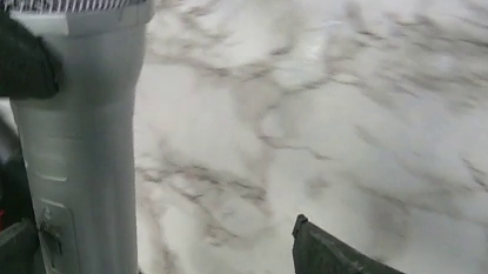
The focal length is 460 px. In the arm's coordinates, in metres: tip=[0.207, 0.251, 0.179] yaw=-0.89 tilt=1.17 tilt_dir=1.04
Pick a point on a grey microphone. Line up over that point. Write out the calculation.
Grey microphone: at (79, 158)
Where the gripper would land: (349, 238)
Gap right in the image ≈ -0.003 m
Gap up in the image ≈ 0.020 m
Image right, in the arm's axes = (cos(yaw), sin(yaw)) = (cos(-0.89), sin(-0.89)) = (0.629, -0.777)
Image up, in the arm's axes = (-sin(yaw), cos(yaw)) = (0.777, 0.629)
Move = gap right × image right + gap up × image up = -0.003 × (0.629, -0.777) + 0.020 × (0.777, 0.629) = (0.014, 0.015) m
Goal = tip + move = (0.207, 0.251) + (0.014, 0.015) = (0.221, 0.266) m
Length of the move = √(0.014² + 0.015²) = 0.021 m
Lined up already (within 0.02 m)? 0.021 ≥ 0.02, so no
